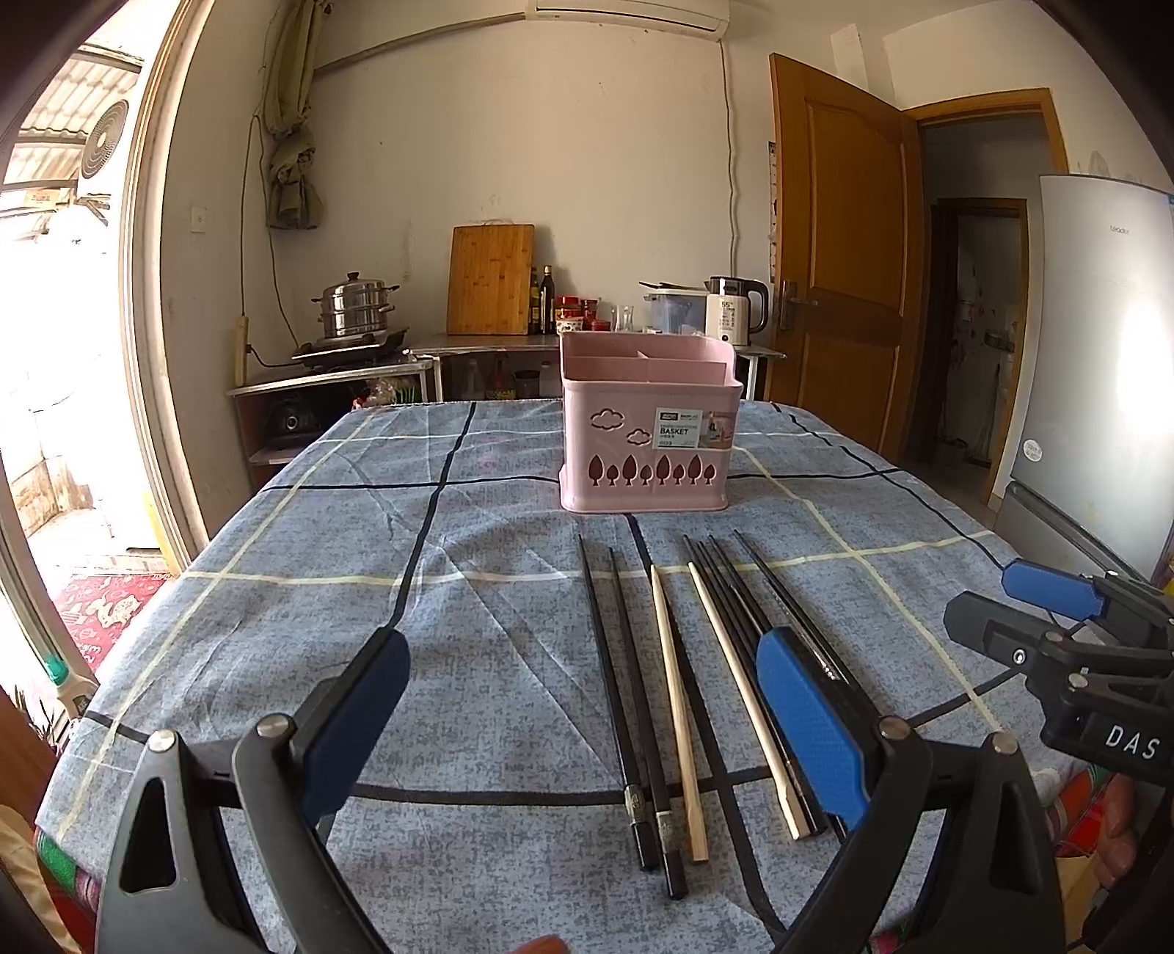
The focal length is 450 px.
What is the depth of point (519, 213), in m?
1.439
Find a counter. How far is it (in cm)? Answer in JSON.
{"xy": [478, 346], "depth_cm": 123.1}
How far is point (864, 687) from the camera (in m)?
0.195
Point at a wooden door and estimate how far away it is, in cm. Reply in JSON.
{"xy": [837, 243], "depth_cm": 124.9}
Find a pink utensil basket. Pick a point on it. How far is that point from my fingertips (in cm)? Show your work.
Where the fingertips would meet: pixel (579, 622), depth: about 13.1 cm
Pink utensil basket: pixel (646, 434), depth: about 35.1 cm
Ahead = object depth - fingertip depth = 35.1 - 13.1 = 22.0 cm
Right of the fingertips: about 5.2 cm
Down from the fingertips: about -9.1 cm
Distance = sqrt(ahead^2 + right^2 + down^2) = sqrt(22.0^2 + 5.2^2 + (-9.1)^2) = 24.4 cm
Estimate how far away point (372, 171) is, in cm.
126.1
